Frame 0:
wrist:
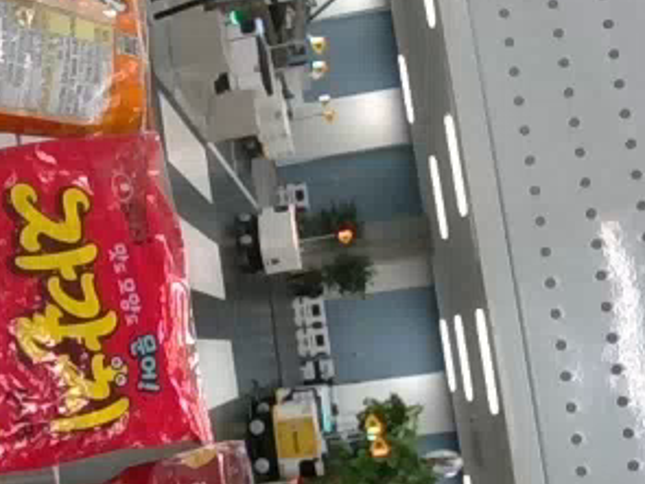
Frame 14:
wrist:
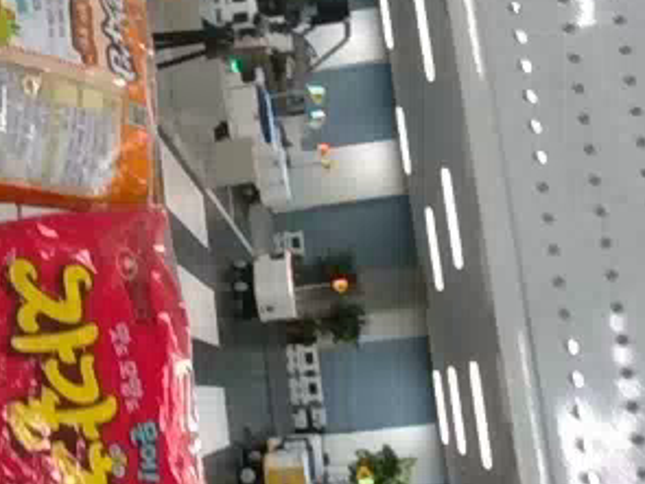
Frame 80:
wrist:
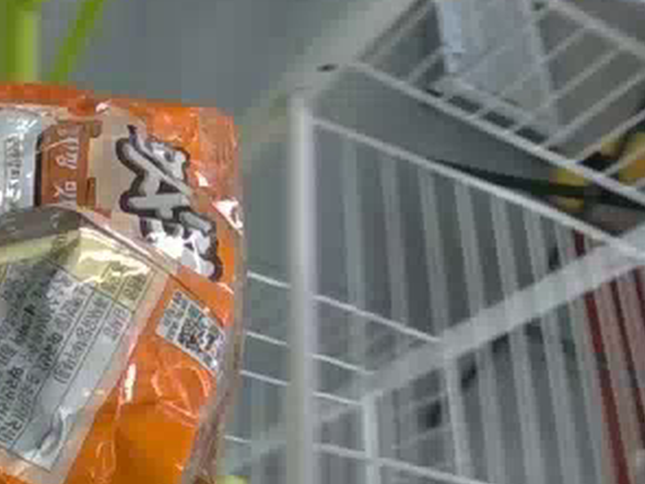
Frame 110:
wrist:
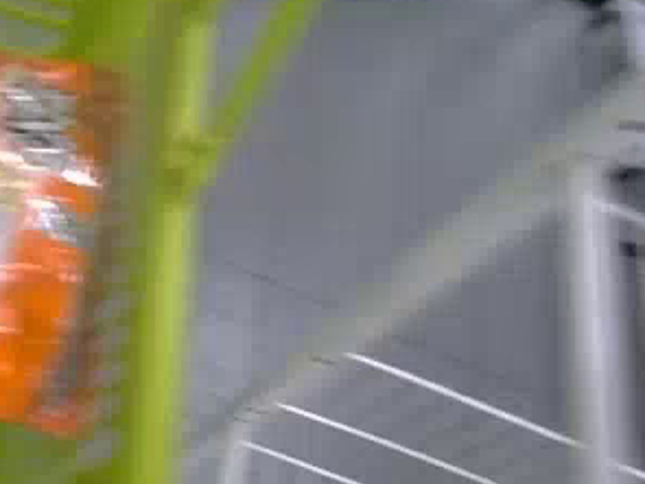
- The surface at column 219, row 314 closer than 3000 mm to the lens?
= yes
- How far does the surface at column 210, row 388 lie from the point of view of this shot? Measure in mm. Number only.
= 1270
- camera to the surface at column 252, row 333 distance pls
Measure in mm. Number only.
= 1352
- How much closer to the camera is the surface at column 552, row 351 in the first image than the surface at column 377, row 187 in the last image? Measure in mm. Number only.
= 1194
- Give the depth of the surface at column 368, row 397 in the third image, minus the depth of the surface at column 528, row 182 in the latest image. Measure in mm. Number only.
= 417
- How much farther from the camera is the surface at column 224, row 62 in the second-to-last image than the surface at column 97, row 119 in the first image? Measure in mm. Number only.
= 1378
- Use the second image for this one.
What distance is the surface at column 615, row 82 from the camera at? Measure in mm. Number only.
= 459
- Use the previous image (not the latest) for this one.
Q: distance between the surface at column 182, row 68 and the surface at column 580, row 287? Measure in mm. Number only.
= 1329
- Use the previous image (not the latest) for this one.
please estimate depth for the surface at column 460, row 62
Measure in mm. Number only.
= 2201
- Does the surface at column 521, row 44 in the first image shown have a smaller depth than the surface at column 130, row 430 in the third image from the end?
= no
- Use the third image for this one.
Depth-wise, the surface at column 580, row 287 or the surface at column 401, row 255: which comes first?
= surface at column 580, row 287
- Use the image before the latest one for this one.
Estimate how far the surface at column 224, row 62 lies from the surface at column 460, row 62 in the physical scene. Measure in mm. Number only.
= 648
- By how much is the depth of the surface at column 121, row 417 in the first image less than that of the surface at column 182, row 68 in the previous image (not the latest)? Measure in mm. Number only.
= 1337
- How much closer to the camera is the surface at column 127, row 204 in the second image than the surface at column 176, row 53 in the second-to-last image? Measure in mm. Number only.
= 1315
